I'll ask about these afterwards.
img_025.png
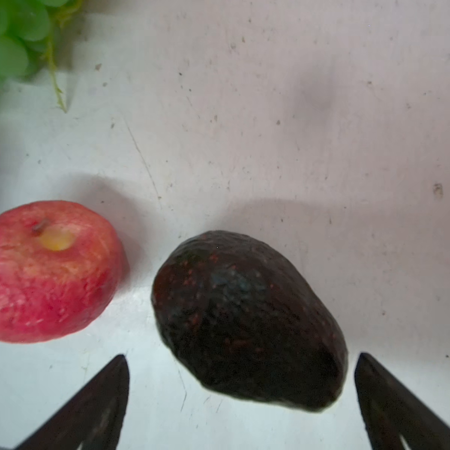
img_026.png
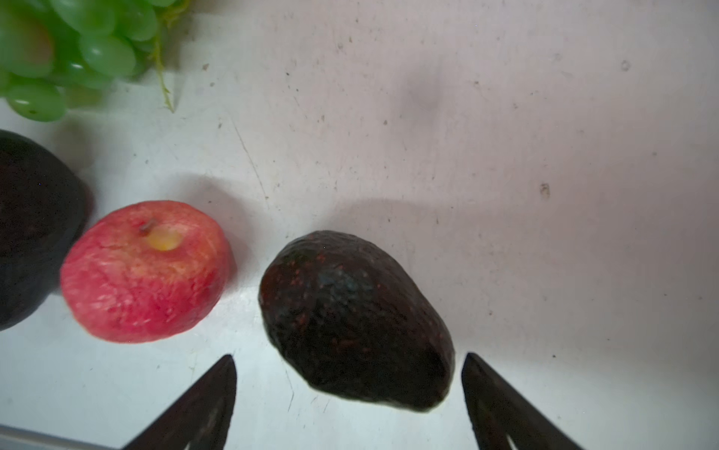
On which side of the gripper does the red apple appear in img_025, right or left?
left
